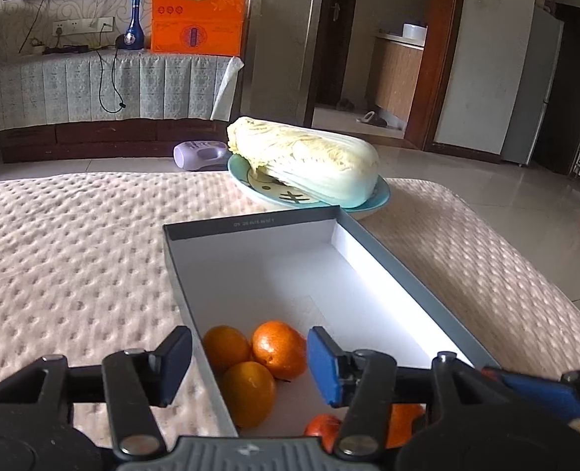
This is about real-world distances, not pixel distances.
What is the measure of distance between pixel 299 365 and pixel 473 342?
125mm

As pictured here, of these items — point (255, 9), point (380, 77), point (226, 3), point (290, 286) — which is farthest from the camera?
point (380, 77)

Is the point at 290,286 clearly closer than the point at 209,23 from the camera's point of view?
Yes

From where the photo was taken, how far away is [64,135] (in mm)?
1465

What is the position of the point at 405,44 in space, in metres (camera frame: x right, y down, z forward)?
(1.032, -1.635, 2.793)

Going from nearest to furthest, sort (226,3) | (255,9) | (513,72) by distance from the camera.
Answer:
(226,3), (255,9), (513,72)

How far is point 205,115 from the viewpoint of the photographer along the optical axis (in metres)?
1.63

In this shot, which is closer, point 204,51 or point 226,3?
point 226,3

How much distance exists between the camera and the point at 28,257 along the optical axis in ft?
0.93

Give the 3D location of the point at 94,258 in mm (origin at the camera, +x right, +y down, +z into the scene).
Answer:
(-176, 20, 302)

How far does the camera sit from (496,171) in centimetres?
270.0

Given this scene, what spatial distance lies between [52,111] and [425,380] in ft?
5.98

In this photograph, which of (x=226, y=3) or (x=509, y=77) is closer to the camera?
(x=226, y=3)

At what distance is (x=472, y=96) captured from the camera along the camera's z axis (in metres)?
2.42

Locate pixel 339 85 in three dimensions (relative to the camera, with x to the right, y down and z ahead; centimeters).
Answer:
(49.2, -143.1, 332.4)

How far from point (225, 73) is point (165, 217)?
1351 mm

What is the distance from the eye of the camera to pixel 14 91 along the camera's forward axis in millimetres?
1263

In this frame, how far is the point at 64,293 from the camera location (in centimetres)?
25.8

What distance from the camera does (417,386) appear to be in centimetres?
9.5

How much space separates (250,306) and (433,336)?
0.477 ft

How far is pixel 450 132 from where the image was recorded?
2566 mm

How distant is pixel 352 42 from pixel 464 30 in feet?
4.23

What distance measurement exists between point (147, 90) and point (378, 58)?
2.50m
